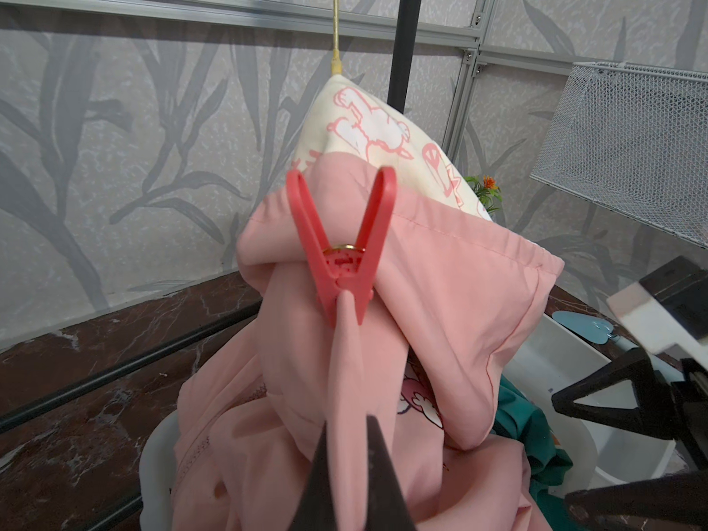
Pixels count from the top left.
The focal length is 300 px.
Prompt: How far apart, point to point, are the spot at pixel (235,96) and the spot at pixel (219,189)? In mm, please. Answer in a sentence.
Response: The Euclidean distance from the spot at pixel (235,96) to the spot at pixel (219,189) measures 146 millimetres.

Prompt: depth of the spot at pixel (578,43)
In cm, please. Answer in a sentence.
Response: The depth of the spot at pixel (578,43) is 54.3 centimetres.

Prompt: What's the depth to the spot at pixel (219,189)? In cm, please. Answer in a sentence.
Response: The camera is separated from the spot at pixel (219,189) by 53.1 centimetres.

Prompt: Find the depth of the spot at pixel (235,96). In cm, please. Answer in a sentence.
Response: The camera is separated from the spot at pixel (235,96) by 47.5 centimetres.

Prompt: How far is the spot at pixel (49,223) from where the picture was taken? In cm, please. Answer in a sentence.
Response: The range from the camera to the spot at pixel (49,223) is 42.0 centimetres.

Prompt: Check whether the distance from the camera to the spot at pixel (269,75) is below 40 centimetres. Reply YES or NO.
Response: NO

